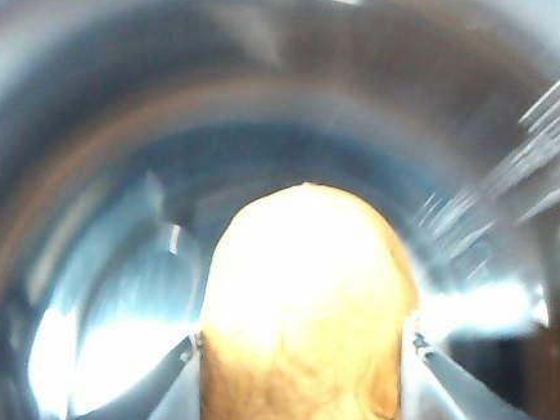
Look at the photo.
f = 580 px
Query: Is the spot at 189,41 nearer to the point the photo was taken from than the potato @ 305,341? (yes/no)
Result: no
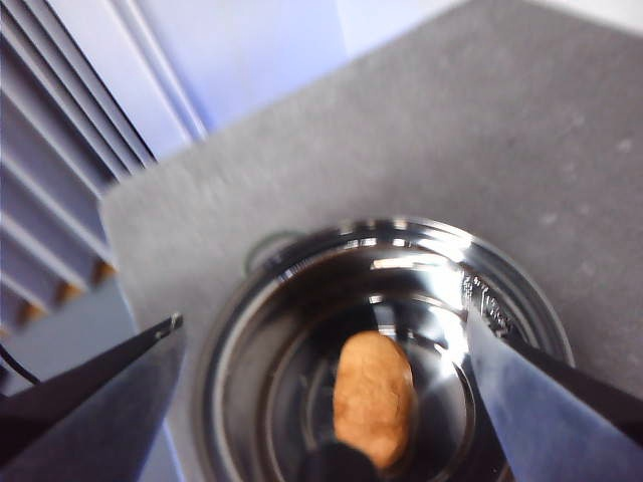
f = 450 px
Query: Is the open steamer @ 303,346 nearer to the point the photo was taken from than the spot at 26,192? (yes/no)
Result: yes
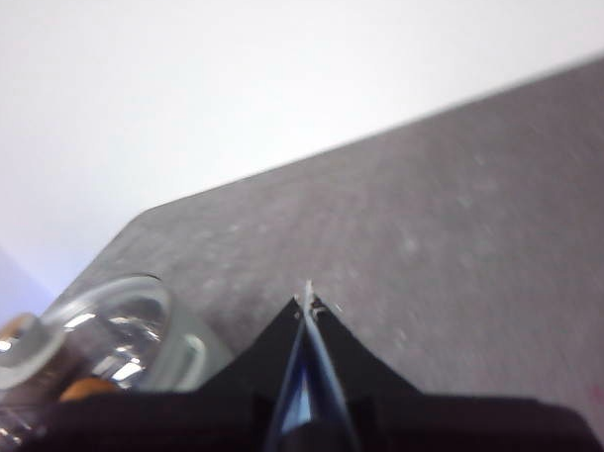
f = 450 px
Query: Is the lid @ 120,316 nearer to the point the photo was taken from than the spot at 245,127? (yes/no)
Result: yes
